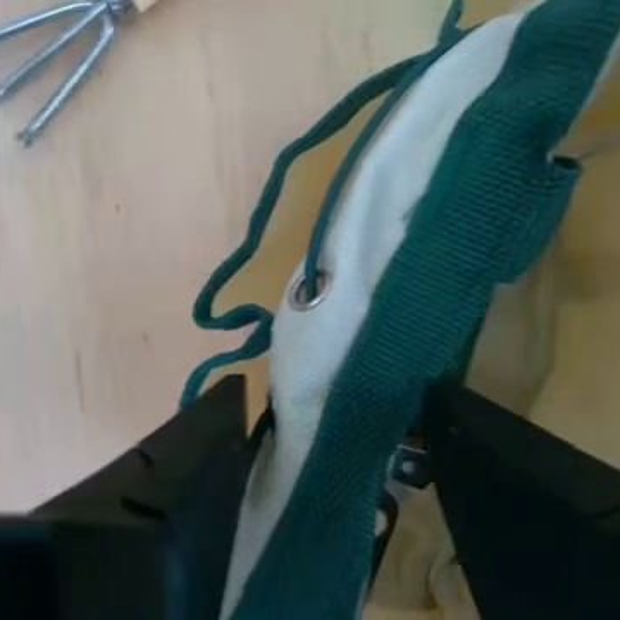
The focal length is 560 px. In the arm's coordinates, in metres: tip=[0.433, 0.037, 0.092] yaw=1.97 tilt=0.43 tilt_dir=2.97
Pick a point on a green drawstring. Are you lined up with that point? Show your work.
Green drawstring: at (236, 316)
Going straight down, the gripper lands at: (343, 400)
Offset right in the picture ≈ -0.005 m
Offset up in the picture ≈ 0.015 m
Picture right, in the arm's axes = (cos(yaw), sin(yaw)) = (cos(1.97), sin(1.97)) = (-0.389, 0.921)
Picture up, in the arm's axes = (-sin(yaw), cos(yaw)) = (-0.921, -0.389)
Move = offset right · picture right + offset up · picture up = -0.005 · (-0.389, 0.921) + 0.015 · (-0.921, -0.389) = (-0.012, -0.010) m
Target = tip + move = (0.433, 0.037) + (-0.012, -0.010) = (0.421, 0.027) m
Distance to move = √((-0.012)² + (-0.010)²) = 0.016 m
Lined up (within 0.02 m)? 0.016 < 0.02, so yes
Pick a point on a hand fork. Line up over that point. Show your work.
Hand fork: at (52, 50)
Going straight down, the gripper lands at: (343, 400)
Offset right in the picture ≈ -0.069 m
Offset up in the picture ≈ 0.104 m
Picture right, in the arm's axes = (cos(yaw), sin(yaw)) = (cos(1.97), sin(1.97)) = (-0.389, 0.921)
Picture up, in the arm's axes = (-sin(yaw), cos(yaw)) = (-0.921, -0.389)
Move = offset right · picture right + offset up · picture up = -0.069 · (-0.389, 0.921) + 0.104 · (-0.921, -0.389) = (-0.069, -0.104) m
Target = tip + move = (0.433, 0.037) + (-0.069, -0.104) = (0.364, -0.067) m
Distance to move = √((-0.069)² + (-0.104)²) = 0.125 m
Lined up already (within 0.02 m)? 0.125 ≥ 0.02, so no
